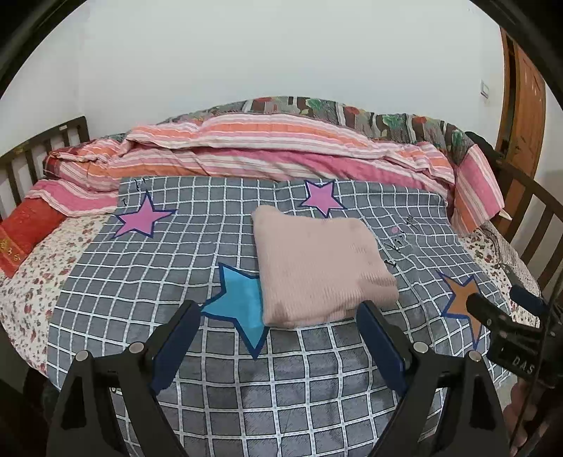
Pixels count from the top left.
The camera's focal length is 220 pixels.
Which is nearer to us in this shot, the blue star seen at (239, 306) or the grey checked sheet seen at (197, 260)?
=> The blue star
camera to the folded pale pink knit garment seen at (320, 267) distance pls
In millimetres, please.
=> 307 mm
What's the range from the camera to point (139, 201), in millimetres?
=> 504 mm
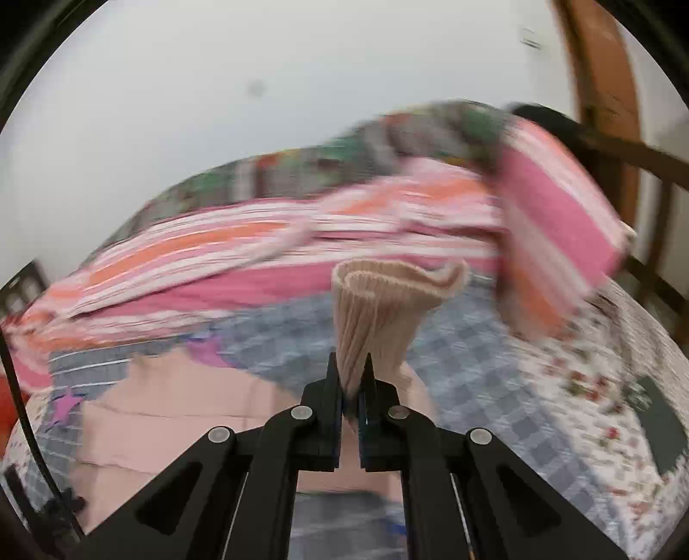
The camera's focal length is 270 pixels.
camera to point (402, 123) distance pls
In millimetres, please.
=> 379 mm
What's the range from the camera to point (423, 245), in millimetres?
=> 364 mm
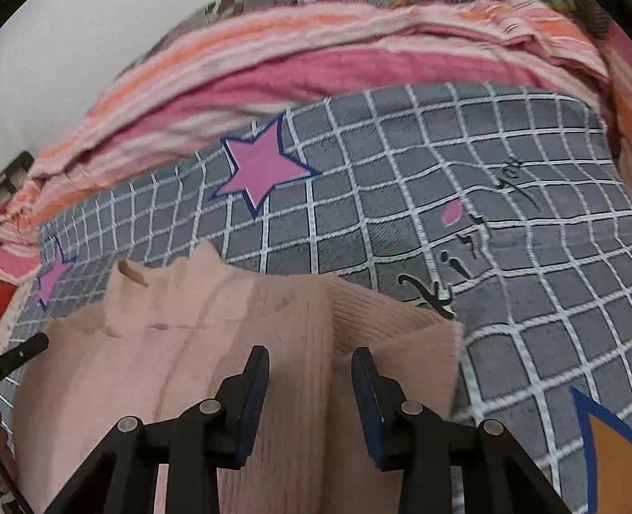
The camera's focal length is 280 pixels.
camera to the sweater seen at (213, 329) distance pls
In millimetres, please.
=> 166 mm
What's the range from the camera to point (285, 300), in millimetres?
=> 161 mm
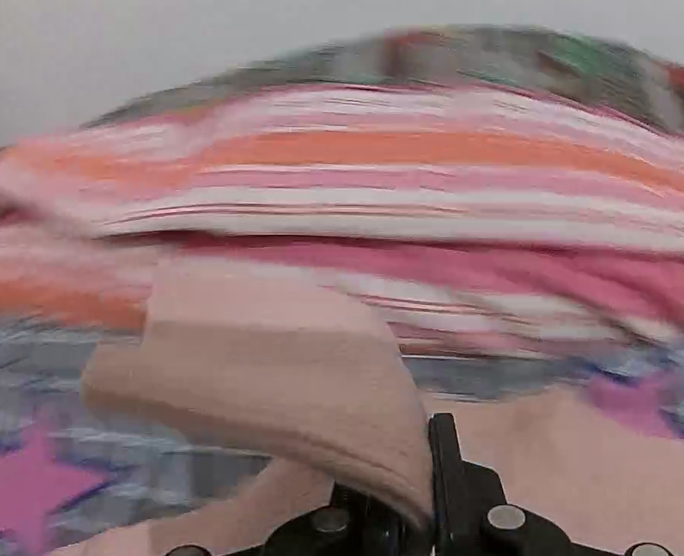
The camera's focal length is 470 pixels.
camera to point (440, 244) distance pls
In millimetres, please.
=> 310 mm
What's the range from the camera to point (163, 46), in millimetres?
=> 529 mm
